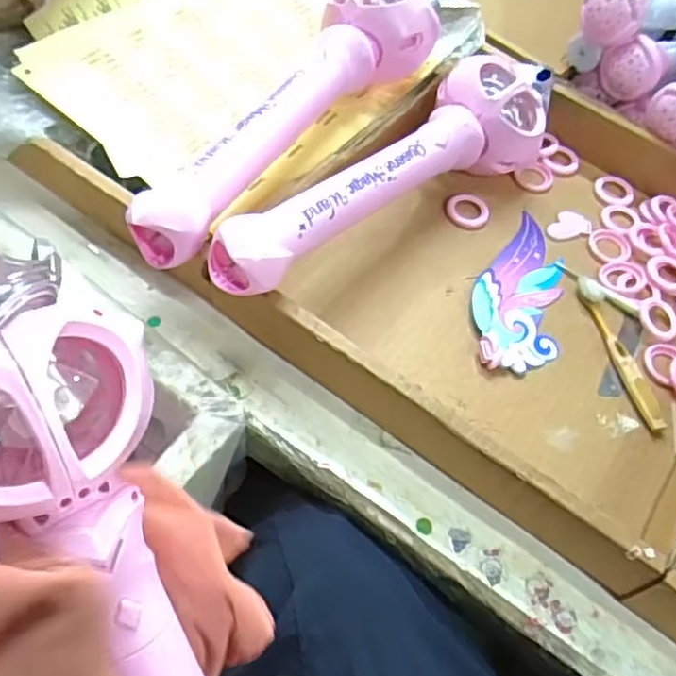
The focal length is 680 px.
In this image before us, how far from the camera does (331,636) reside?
0.392 metres

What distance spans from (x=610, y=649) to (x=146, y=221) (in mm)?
389

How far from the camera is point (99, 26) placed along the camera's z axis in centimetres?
56.0

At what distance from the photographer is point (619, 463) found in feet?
1.549

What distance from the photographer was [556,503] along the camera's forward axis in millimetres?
395

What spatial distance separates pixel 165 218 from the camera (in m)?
0.431

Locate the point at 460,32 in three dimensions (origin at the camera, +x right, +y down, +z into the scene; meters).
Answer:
(0.115, -0.286, 0.639)

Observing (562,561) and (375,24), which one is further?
(375,24)

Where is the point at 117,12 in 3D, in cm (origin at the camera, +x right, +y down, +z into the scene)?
(-18.2, -26.9, 57.6)

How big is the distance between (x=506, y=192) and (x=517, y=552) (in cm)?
32.6

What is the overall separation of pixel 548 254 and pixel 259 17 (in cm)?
33.8

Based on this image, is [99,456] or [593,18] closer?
[99,456]

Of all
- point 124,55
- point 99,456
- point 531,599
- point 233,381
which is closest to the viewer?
point 99,456

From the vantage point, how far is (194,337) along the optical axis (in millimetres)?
493

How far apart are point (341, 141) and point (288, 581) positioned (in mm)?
347

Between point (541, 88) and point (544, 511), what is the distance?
379 millimetres

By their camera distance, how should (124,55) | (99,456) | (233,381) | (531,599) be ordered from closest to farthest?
1. (99,456)
2. (531,599)
3. (233,381)
4. (124,55)

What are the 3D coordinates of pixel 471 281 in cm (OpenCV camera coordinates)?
(10.8, -4.5, 54.4)

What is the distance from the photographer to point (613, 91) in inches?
24.26

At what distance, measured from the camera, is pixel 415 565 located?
1.425 ft

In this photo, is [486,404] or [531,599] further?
[486,404]

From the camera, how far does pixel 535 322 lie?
52.9 cm

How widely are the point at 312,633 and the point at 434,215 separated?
0.350 metres
